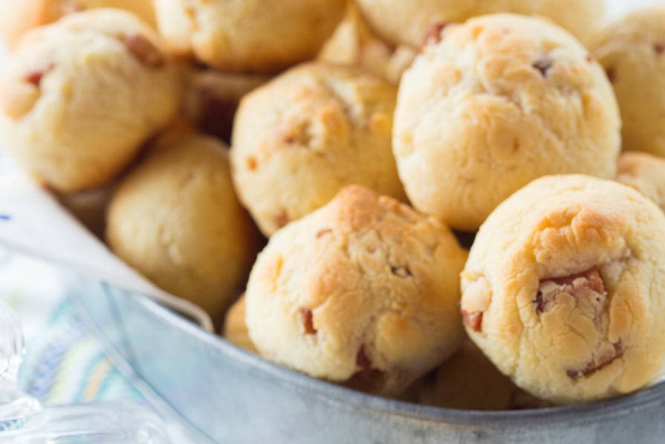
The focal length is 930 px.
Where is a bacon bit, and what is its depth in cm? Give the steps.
Location: (598, 362)
Endpoints: (571, 378), (623, 348)
Size in the image = √((623 − 571)² + (378 − 348)²) = 60 px
Real size ≈ 1.1 cm
Depth = focal length × real size ÷ size in the image = 930 × 1.1 ÷ 60 = 17.1 cm
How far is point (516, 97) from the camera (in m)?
0.192
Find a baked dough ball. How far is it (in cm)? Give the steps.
Location: (500, 117)
Endpoints: (397, 159), (602, 72)
Size in the image = √((602 − 397)² + (159 − 72)²) = 223 px
Real size ≈ 4.6 cm
Depth = focal length × real size ÷ size in the image = 930 × 4.6 ÷ 223 = 19.2 cm
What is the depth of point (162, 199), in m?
0.239
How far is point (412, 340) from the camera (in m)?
0.186
